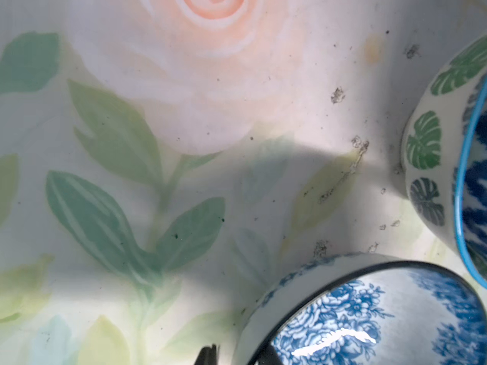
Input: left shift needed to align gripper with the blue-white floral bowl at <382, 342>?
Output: No
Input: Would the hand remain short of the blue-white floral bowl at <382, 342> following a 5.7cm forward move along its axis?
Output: No
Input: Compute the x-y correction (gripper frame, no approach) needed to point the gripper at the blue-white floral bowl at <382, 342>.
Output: Right by 7.5cm; down by 3.3cm
